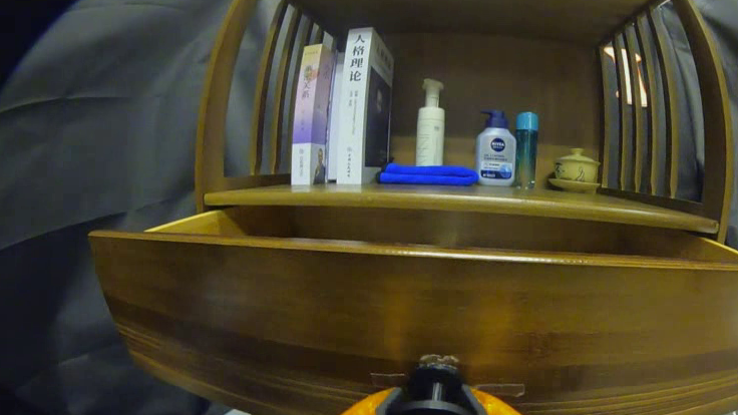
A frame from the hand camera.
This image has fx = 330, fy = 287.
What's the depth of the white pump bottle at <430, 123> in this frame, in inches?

19.8in

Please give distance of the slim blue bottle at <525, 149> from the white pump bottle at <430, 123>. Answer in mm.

157mm

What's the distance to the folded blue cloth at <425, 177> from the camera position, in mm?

448mm

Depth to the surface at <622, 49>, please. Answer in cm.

38.5cm

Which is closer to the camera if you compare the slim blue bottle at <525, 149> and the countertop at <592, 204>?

the countertop

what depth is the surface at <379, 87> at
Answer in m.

0.490m

